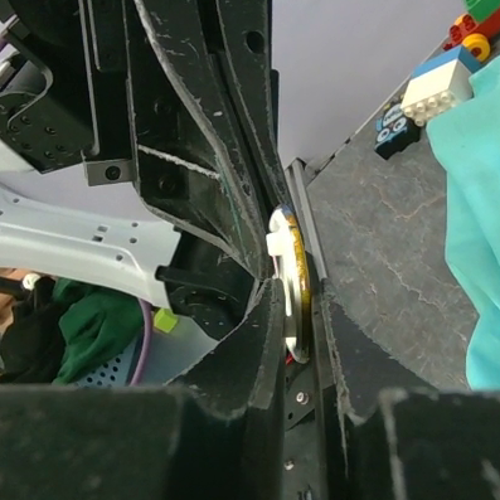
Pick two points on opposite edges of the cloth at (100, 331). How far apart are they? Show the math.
Actual size ~ 10.8 cm
Edges: (62, 331), (141, 331)
Size in the image = 141 - 62 = 79 px
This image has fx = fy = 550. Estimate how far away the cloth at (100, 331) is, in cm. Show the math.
Depth = focal length * actual size / size in the image = 550 * 10.8 / 79 = 75.2 cm
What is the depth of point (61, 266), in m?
0.459
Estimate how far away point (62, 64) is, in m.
0.282
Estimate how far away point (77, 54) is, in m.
0.286
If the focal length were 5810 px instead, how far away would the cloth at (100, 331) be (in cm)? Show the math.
Depth = focal length * actual size / size in the image = 5810 * 10.8 / 79 = 794.3 cm
